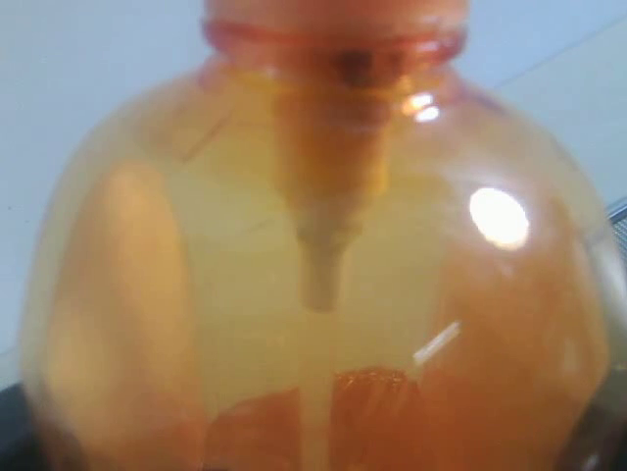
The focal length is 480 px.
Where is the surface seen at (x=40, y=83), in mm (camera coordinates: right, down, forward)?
(-184, -88, 331)

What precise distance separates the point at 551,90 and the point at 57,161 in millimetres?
404

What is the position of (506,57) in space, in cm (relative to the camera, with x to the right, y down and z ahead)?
(17.3, -13.8, 43.1)

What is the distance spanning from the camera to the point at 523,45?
42.8cm

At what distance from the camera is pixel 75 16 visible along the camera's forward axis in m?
0.314

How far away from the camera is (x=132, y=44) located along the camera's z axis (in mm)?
334

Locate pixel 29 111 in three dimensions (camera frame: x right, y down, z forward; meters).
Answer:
(-0.196, -0.071, 0.338)

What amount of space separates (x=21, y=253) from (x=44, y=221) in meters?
0.041

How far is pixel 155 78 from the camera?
13.80 inches

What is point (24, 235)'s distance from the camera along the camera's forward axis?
15.25 inches

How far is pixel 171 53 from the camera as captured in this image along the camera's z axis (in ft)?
1.131

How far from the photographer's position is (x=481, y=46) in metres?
0.417

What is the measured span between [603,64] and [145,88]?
376 millimetres

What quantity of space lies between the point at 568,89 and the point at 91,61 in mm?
373

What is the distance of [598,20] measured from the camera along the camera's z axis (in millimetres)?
433

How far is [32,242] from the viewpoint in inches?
15.46
